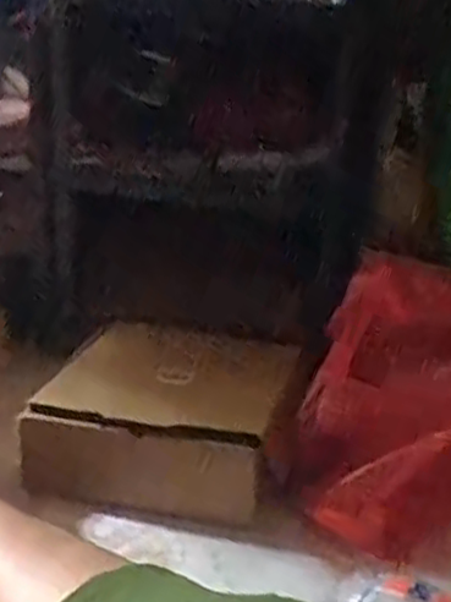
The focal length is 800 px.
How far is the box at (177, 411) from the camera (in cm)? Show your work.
Opposite edges: (30, 399), (264, 436)
True size ≈ 28.9 cm
Apparent size = √((264 - 30)² + (436 - 399)²) = 237 px
Depth = focal length · true size / apparent size = 800 · 28.9 / 237 = 97.6 cm
